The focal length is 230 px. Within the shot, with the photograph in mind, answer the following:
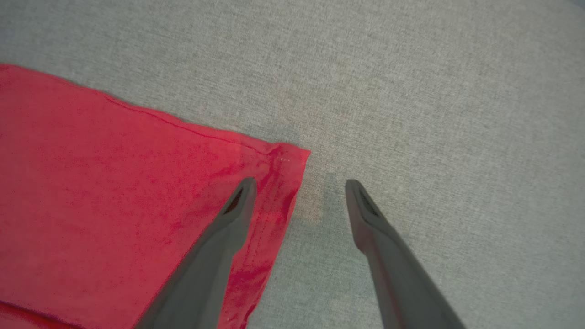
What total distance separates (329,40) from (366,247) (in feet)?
0.414

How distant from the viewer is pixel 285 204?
14.2 centimetres

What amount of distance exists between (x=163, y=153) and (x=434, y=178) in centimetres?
17.4

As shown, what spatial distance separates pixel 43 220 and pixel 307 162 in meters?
0.173

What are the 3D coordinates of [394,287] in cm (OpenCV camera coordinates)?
(2.9, 3.4, 6.1)

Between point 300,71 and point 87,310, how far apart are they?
20.8 centimetres

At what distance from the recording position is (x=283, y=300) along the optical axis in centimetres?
14.8

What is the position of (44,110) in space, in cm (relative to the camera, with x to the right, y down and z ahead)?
(-15.2, -3.3, 13.2)

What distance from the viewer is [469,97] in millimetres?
149

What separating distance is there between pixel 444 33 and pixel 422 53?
0.023m

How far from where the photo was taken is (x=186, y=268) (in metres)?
0.064

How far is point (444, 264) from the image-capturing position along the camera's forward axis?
0.151 meters

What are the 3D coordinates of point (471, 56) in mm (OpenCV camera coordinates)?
(124, -73, 150)

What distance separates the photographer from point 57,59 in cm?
13.4

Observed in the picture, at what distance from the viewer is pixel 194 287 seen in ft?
0.200

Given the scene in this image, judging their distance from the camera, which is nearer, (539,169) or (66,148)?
(66,148)

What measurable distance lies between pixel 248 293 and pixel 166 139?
0.110 meters

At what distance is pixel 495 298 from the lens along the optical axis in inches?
6.14

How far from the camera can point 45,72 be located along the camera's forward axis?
0.134 metres
